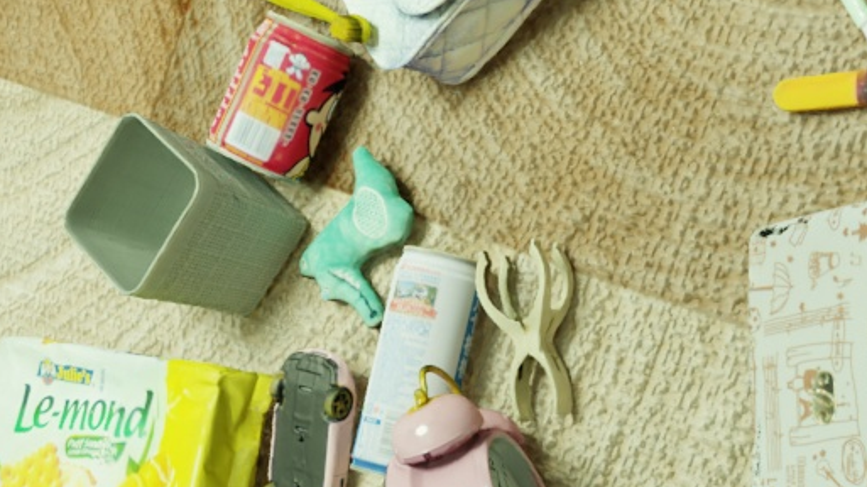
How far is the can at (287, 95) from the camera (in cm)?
98.7
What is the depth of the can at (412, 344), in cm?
90.4
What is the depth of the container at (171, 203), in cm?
98.3
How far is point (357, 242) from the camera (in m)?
0.945
